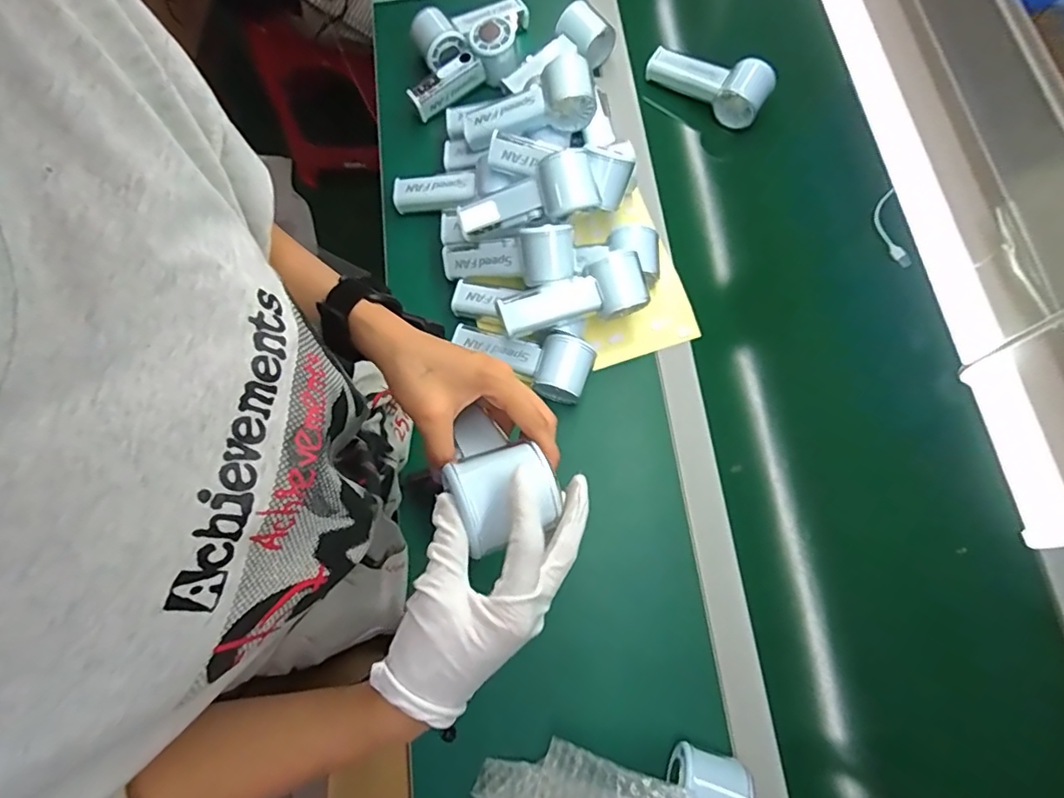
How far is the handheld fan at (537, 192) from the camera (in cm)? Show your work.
Edges: (457, 214), (592, 177)
Actual size ≈ 15.1 cm
Size in the image = sqrt((592 - 457)^2 + (214 - 177)^2) = 140 px
Focal length ≈ 550 px
Depth = focal length * actual size / size in the image = 550 * 15.1 / 140 = 59.3 cm
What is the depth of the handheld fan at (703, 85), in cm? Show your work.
Edges: (658, 46), (761, 107)
Actual size ≈ 15.2 cm
Size in the image = sqrt((761 - 658)^2 + (107 - 46)^2) = 120 px
Depth = focal length * actual size / size in the image = 550 * 15.2 / 120 = 69.7 cm
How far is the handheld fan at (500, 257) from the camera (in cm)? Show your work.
Edges: (444, 271), (574, 250)
Actual size ≈ 14.6 cm
Size in the image = sqrt((574 - 444)^2 + (271 - 250)^2) = 132 px
Depth = focal length * actual size / size in the image = 550 * 14.6 / 132 = 60.8 cm
